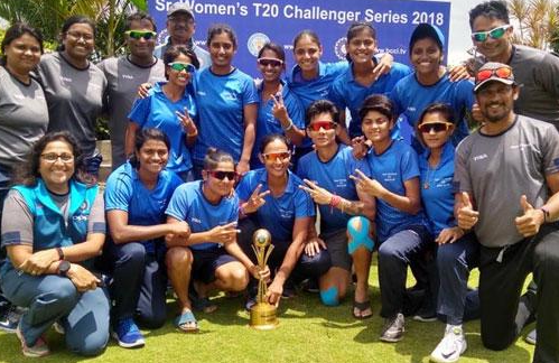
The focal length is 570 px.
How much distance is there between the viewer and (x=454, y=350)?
3.56 meters

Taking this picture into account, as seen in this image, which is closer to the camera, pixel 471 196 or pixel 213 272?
pixel 471 196

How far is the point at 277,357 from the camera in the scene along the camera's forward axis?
3598mm

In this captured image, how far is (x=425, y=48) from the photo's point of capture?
14.4ft

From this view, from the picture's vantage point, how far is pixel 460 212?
11.4 ft

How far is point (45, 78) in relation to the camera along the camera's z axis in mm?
4533

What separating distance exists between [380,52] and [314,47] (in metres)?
2.39

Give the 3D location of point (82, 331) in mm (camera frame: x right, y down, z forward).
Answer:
(-1294, 982, 3748)

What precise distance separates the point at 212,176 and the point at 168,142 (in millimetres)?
426

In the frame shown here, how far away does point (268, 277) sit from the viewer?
14.2 feet

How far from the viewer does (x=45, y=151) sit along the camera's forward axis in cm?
376

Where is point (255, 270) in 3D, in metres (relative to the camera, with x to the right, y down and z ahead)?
(-0.18, 0.68, 4.32)

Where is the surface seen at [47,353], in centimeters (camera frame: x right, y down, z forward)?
(-152, 113, 375)

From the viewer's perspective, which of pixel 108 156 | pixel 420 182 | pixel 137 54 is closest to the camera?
pixel 420 182

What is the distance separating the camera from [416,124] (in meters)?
4.58

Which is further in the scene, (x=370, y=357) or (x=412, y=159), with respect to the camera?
(x=412, y=159)

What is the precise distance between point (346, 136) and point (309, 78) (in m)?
0.65

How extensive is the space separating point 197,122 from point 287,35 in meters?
2.64

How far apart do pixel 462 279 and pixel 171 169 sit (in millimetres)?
2424

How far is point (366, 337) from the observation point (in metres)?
3.98

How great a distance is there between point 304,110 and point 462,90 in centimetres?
142

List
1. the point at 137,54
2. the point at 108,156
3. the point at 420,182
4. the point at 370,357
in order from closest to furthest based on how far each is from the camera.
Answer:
the point at 370,357 → the point at 420,182 → the point at 137,54 → the point at 108,156

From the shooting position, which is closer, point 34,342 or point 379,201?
point 34,342
